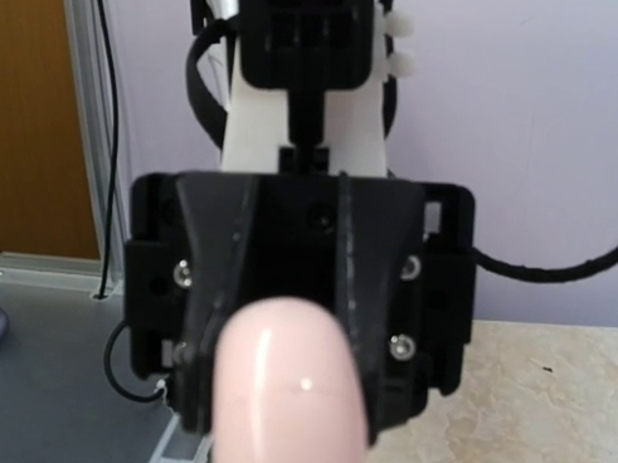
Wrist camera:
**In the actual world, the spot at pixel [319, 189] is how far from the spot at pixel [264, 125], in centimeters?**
Straight line: 3.6 cm.

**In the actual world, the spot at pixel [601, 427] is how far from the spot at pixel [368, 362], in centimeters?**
Straight line: 54.4 cm.

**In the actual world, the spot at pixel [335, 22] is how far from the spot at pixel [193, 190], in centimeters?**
Straight line: 5.8 cm.

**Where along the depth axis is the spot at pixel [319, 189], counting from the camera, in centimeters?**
Roughly 17.0 cm from the viewpoint.

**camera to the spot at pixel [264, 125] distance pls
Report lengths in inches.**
The camera is 7.7 in from the spot at pixel [264, 125].

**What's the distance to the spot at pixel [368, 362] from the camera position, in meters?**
About 0.101 m.

